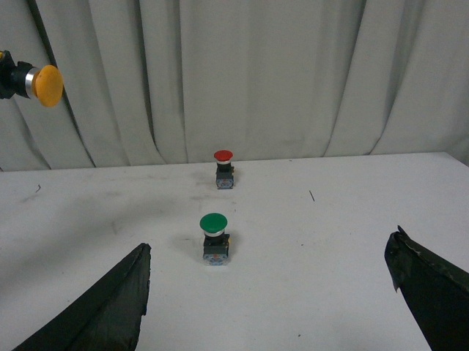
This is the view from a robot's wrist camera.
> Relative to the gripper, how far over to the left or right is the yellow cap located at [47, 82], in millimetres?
left 200 millimetres
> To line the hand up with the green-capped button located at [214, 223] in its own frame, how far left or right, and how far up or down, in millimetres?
left 37 millimetres / down 183 millimetres
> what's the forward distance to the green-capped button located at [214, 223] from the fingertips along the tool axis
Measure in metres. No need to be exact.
0.24 metres
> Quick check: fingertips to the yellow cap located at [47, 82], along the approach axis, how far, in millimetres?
229 millimetres
